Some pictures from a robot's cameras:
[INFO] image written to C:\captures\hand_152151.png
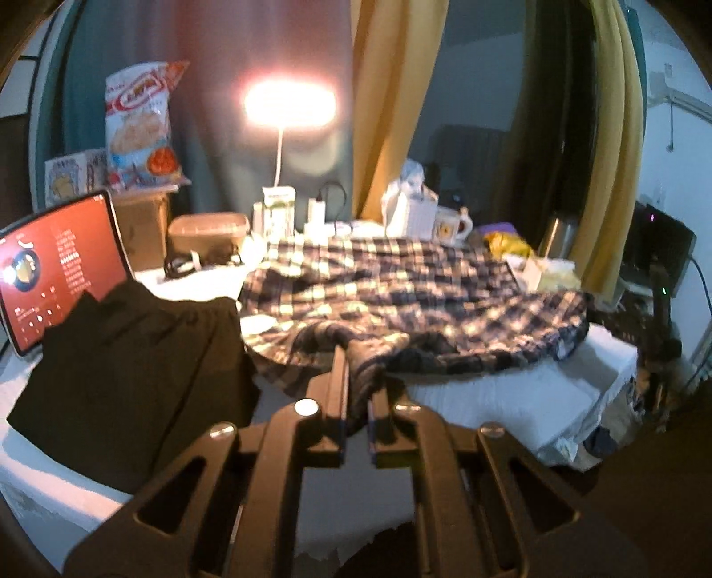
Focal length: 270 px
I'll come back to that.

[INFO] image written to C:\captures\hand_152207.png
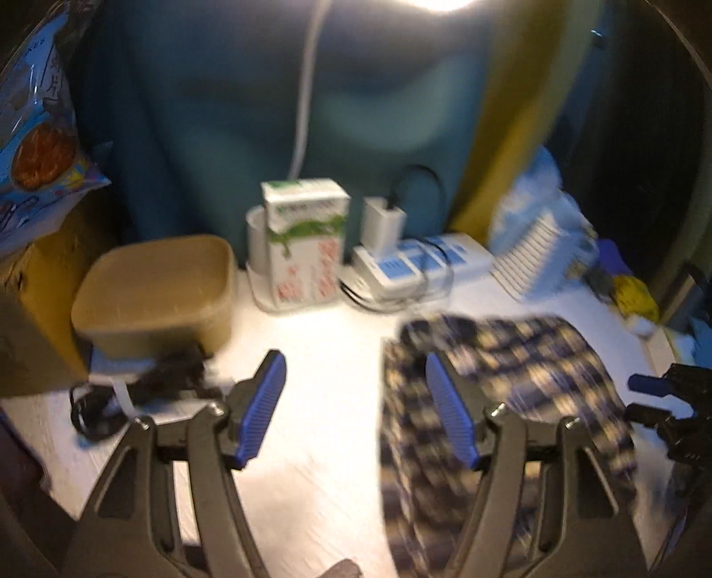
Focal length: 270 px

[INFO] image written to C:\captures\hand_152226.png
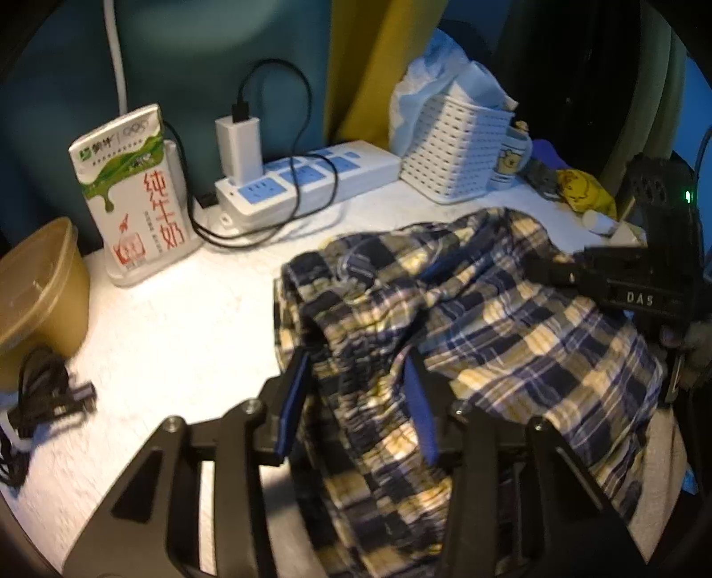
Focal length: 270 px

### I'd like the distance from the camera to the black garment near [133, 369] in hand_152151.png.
21.4 centimeters

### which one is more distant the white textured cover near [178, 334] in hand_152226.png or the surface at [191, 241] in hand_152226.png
the surface at [191, 241] in hand_152226.png

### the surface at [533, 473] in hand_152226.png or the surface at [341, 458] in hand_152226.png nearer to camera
the surface at [533, 473] in hand_152226.png

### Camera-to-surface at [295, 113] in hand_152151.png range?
41.9 centimeters

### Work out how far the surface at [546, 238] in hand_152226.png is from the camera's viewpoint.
17.4 centimeters

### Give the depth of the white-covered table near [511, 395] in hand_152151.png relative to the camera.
26.4 centimeters

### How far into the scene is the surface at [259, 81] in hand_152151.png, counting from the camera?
40.1 centimeters

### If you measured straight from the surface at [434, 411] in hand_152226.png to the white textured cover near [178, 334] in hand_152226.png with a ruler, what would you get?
15.4 centimeters

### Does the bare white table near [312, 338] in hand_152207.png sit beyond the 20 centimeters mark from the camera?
yes

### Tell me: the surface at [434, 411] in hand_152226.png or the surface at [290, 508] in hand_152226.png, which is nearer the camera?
the surface at [434, 411] in hand_152226.png

